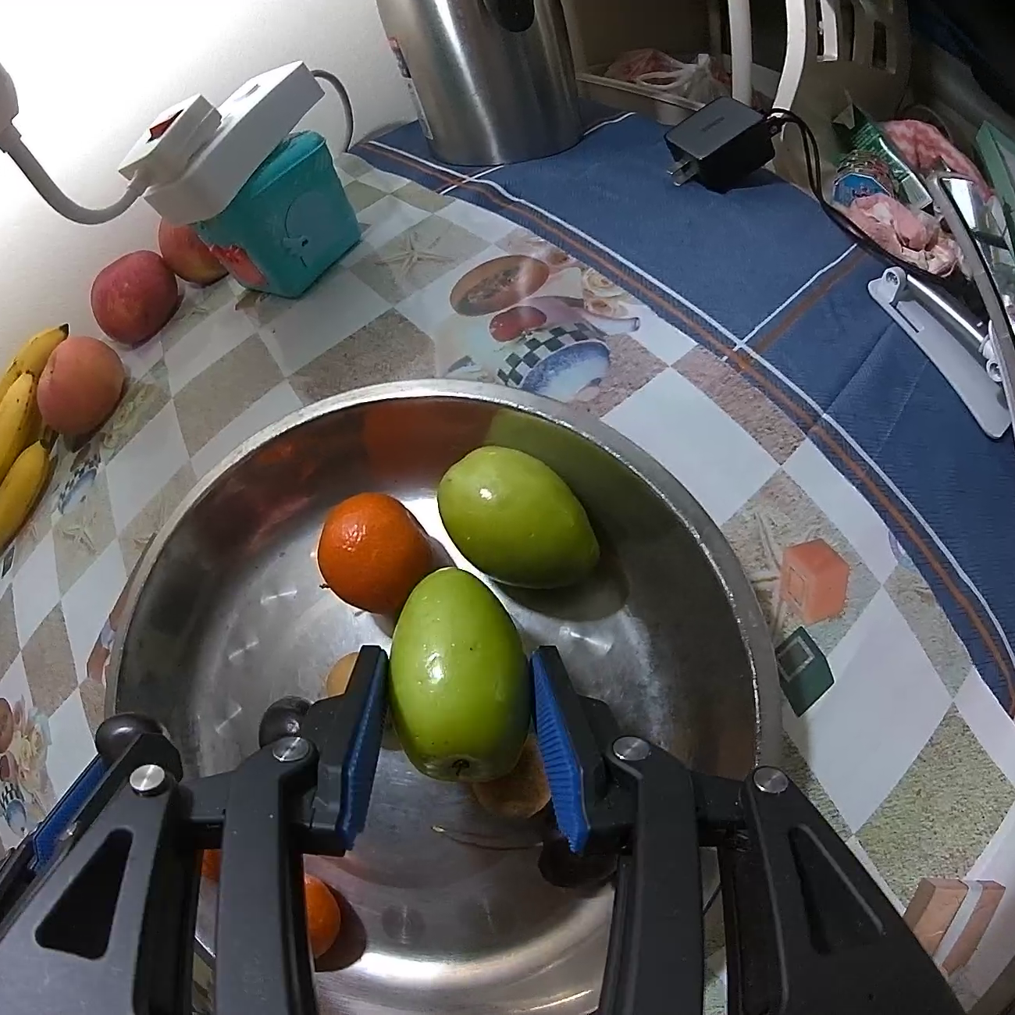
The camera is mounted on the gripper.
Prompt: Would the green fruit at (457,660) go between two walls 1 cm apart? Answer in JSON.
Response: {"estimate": false}

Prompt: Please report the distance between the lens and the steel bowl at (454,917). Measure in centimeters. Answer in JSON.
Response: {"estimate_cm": 13}

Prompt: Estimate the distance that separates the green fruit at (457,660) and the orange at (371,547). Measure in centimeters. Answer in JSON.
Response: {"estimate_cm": 5}

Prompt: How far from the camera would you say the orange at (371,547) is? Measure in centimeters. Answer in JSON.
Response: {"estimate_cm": 14}

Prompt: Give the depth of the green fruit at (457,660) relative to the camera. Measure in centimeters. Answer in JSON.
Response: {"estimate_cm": 11}

